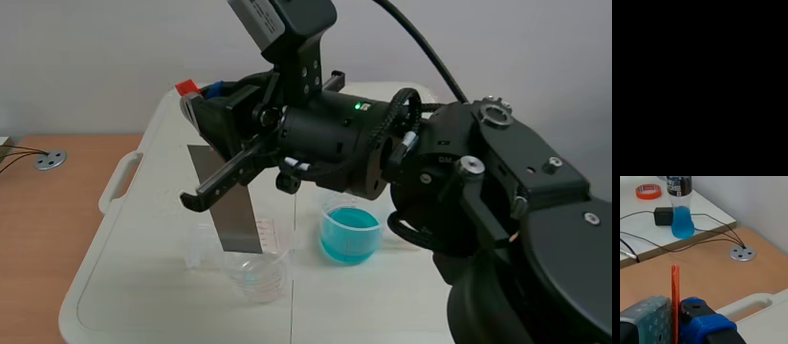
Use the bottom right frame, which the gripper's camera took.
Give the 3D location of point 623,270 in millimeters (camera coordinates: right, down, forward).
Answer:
(-216, 29, 916)

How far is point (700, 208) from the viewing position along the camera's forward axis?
1156 mm

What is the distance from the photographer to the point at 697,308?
11.8 centimetres

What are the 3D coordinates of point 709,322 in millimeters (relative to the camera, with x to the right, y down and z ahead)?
(2, 19, 102)

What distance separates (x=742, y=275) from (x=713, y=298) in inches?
4.49

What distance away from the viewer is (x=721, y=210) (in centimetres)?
113.8

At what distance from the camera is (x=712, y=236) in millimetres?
1042

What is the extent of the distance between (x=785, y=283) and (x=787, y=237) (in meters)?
0.145

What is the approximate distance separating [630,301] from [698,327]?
0.737 meters

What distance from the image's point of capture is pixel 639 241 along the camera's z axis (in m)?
1.004

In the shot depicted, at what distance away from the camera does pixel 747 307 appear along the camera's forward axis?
49.2cm

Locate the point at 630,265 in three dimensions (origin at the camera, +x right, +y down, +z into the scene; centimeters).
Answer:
(-20.0, 1.8, 93.1)

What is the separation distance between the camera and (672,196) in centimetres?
95.6

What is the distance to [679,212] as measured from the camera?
99.5 cm

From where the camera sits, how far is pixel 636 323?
0.329ft

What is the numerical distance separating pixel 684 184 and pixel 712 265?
0.229 metres

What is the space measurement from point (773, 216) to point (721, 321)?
0.881 metres
